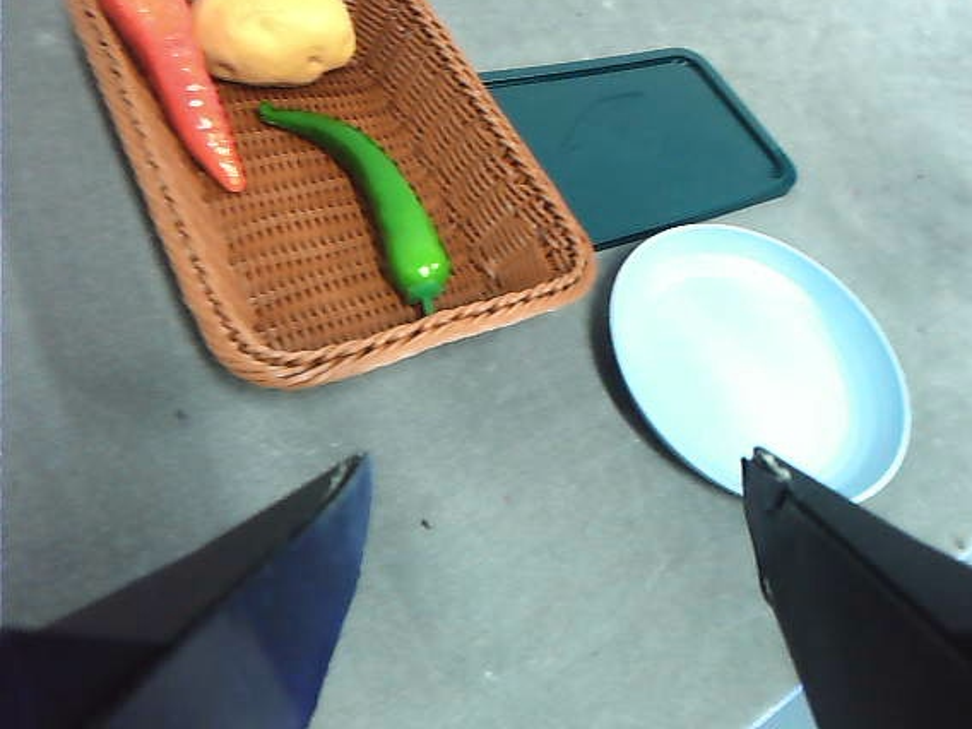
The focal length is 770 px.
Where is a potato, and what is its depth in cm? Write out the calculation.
Location: (271, 24)
Edge pixels: (203, 54), (345, 2)
Apparent size = sqrt((345 - 203)^2 + (54 - 2)^2) = 151 px
Physical size: about 8.5 cm
Depth = focal length * physical size / apparent size = 770 * 8.5 / 151 = 43.3 cm
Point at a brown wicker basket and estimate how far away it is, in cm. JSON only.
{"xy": [515, 199], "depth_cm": 43.6}
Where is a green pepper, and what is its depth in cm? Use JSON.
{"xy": [373, 195], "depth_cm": 41.8}
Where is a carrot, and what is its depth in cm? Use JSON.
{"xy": [168, 52], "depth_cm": 39.9}
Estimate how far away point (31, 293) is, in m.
0.368
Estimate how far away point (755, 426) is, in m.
0.463
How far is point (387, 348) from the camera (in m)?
0.339
